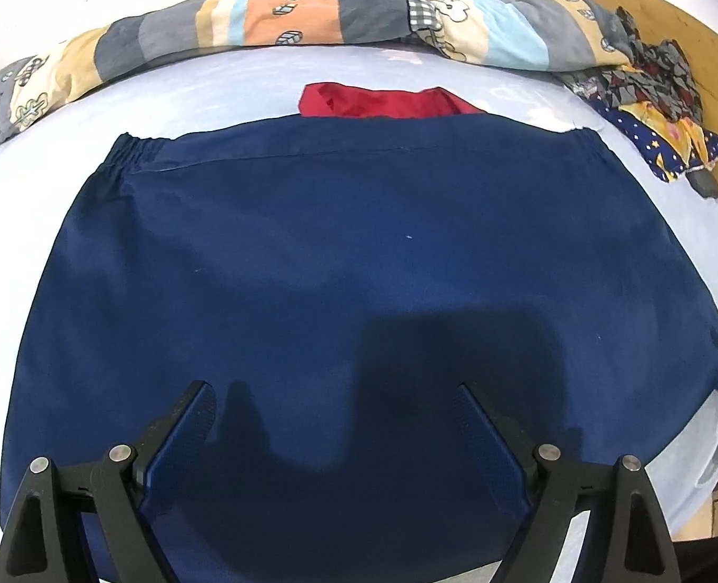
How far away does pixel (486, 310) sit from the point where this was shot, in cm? 14.8 centimeters
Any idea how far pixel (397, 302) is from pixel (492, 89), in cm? 43.7 centimeters
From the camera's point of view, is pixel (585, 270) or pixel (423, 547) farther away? Pixel (585, 270)
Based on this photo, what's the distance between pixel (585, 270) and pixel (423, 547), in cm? 17.8 centimeters
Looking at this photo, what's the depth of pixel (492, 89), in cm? 39.2 centimeters
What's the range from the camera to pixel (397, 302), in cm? 14.9 centimeters
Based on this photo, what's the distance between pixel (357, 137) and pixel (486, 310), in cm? 16.6 centimeters
